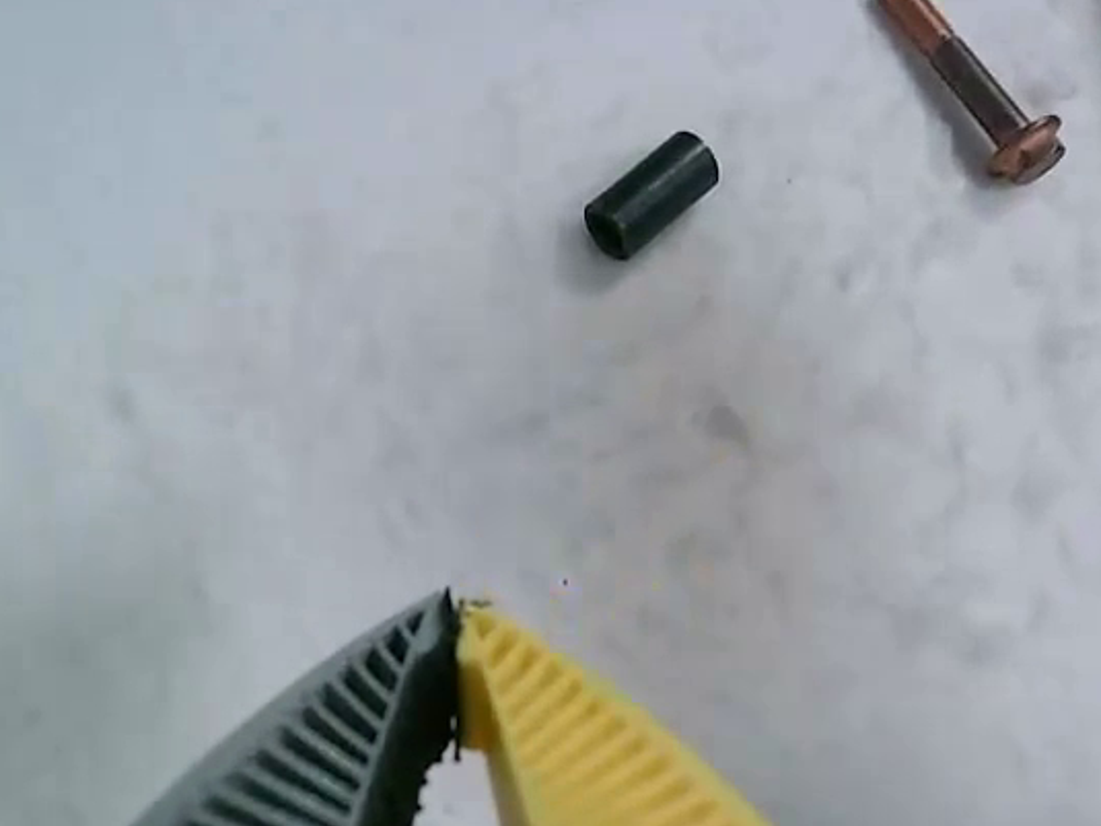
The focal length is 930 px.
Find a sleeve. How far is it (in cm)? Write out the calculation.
Location: (651, 196)
Opposite edges: (595, 243), (709, 148)
Span in the image = √((709 - 595)² + (243 - 148)²) = 148 px
Actual span ≈ 3.8 cm
Depth = focal length · actual span / span in the image = 930 · 3.8 / 148 = 23.9 cm
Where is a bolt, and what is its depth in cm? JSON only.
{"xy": [970, 83], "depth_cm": 26.2}
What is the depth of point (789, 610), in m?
0.227
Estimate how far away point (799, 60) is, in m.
0.270
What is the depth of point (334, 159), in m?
0.257
